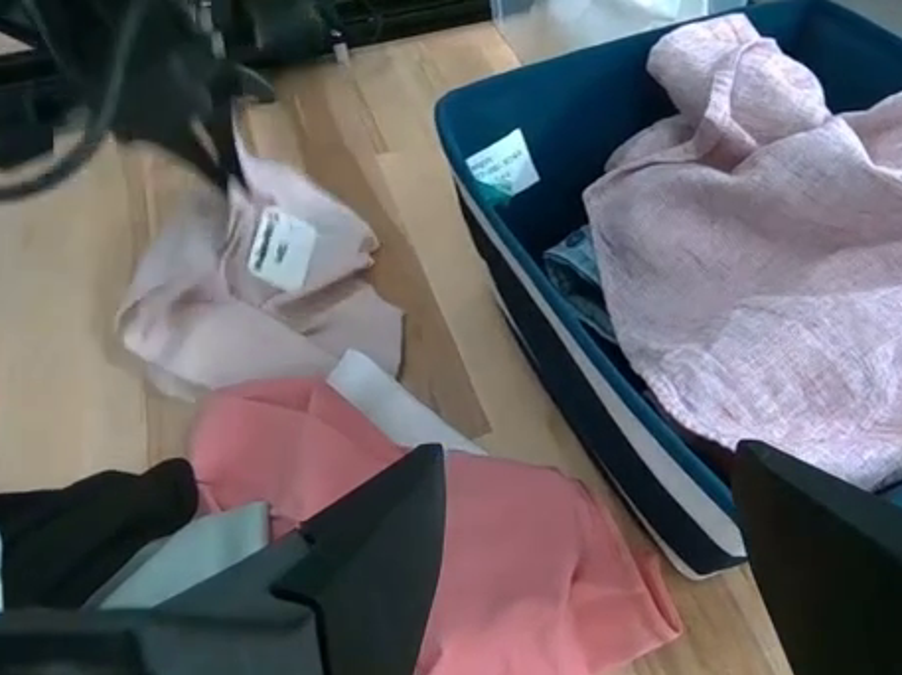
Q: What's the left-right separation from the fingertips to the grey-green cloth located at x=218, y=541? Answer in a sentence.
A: It comes to 16.5 cm left.
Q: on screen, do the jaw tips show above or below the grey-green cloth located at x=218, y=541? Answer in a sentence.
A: In the picture, the jaw tips are above the grey-green cloth located at x=218, y=541.
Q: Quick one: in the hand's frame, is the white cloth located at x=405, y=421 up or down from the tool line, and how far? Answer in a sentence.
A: Go 10.8 cm down.
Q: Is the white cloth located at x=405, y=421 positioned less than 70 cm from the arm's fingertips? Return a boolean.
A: true
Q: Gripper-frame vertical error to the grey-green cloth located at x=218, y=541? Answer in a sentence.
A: It's 13.3 cm down.
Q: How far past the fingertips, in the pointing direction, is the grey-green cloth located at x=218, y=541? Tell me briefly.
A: 15.7 cm or so.
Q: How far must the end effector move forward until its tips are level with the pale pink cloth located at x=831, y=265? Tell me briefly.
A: About 18.9 cm.
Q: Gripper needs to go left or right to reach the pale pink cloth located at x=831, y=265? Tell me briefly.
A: Right, judging by the image.
